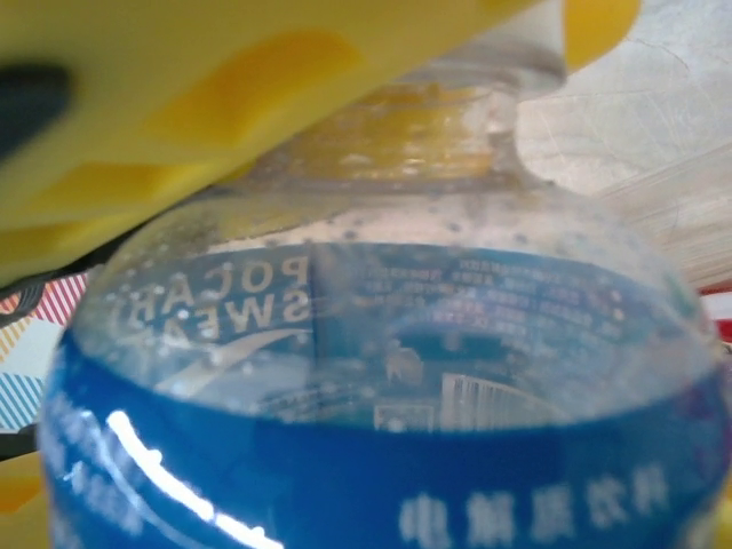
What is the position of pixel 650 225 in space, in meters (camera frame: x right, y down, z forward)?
(0.155, -0.027, 0.238)

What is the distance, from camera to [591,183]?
267 mm

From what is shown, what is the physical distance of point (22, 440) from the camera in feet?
1.01

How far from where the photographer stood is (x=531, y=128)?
0.31 meters

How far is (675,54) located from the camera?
0.870 feet

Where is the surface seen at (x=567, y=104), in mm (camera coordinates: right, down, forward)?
(138, -114, 297)

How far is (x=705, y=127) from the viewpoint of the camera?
240 mm

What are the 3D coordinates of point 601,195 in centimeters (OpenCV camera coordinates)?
(14.0, -4.7, 26.1)

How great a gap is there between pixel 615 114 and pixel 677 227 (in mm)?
86

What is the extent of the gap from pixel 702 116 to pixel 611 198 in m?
0.06

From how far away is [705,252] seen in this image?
21.8cm

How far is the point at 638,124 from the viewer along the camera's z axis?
263mm

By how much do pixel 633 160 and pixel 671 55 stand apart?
0.07m

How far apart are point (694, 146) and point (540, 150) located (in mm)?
84

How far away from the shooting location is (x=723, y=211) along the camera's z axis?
22.0 cm

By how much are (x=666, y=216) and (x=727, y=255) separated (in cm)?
3.4

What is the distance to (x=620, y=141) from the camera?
266mm
